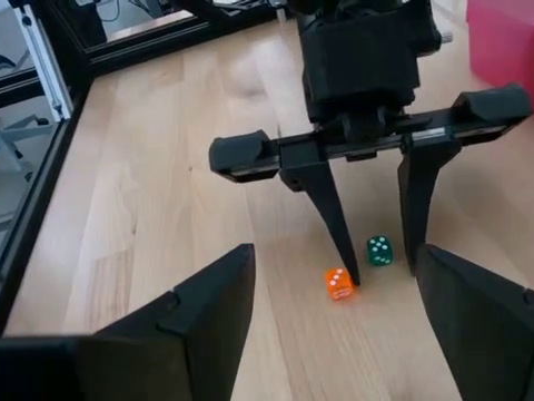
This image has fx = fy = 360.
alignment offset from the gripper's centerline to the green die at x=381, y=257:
3.5 cm to the right / 5.6 cm down
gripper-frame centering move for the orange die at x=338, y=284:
0.8 cm to the right / 6.9 cm down
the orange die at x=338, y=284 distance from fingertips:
11.2 cm
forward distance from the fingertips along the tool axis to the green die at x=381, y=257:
9.8 cm
